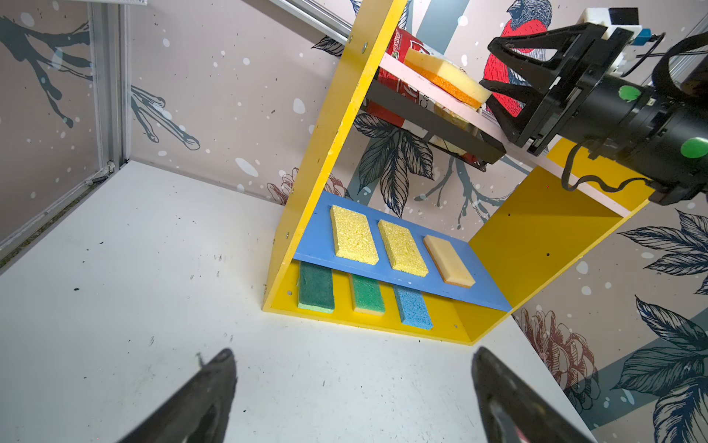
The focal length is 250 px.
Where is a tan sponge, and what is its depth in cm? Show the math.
Location: (449, 260)
Opposite edges: (429, 235), (463, 286)
Apparent size = √((463 − 429)² + (286 − 235)²) = 61 px
Real size ≈ 12.3 cm
Depth = focal length × real size ÷ apparent size = 250 × 12.3 ÷ 61 = 50.4 cm
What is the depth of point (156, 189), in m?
0.529
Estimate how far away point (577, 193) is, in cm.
48.8
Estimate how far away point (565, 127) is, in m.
0.243
